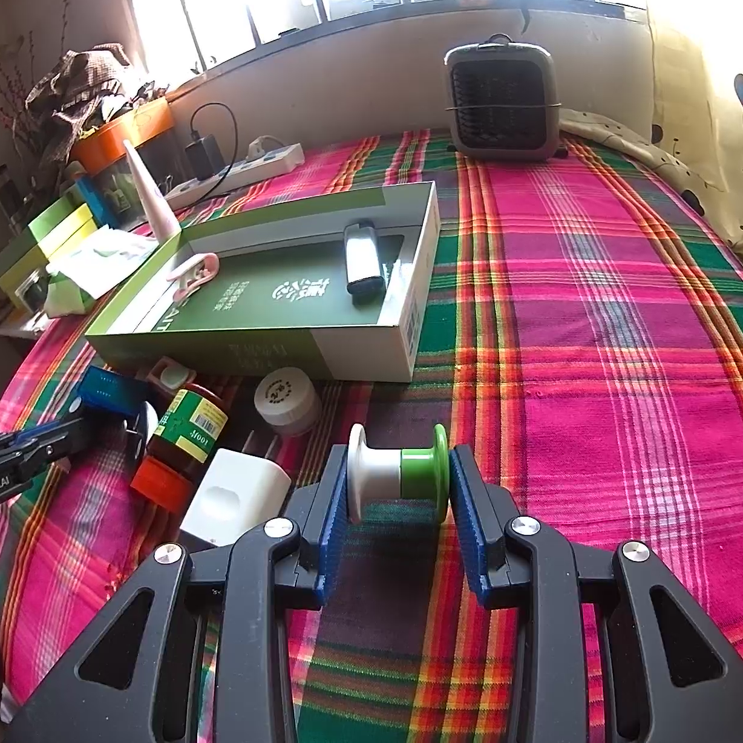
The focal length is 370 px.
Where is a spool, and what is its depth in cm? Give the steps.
Location: (377, 474)
Edge pixels: (346, 473), (448, 473)
Span in pixels = 448 - 346 = 102 px
Actual span ≈ 3.0 cm
Depth = focal length * actual span / span in pixels = 370 * 3.0 / 102 = 10.9 cm
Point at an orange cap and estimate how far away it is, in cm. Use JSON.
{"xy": [165, 487], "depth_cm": 12.6}
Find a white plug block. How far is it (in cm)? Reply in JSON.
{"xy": [242, 490], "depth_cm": 12.5}
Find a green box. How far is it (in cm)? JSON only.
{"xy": [276, 307], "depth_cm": 22.8}
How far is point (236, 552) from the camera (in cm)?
6.8
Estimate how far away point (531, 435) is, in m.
0.139
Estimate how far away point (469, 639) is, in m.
0.093
